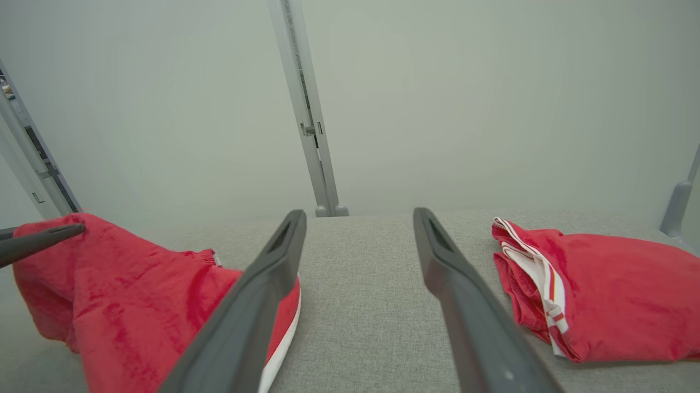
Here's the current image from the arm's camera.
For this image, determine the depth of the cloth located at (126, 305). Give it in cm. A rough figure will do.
26 centimeters

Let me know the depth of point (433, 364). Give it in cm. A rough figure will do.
23 centimeters

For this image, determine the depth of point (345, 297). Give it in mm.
312 millimeters

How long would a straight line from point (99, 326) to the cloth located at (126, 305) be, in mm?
26 millimeters

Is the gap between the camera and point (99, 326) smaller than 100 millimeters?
no

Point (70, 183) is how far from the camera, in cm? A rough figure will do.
103 centimeters

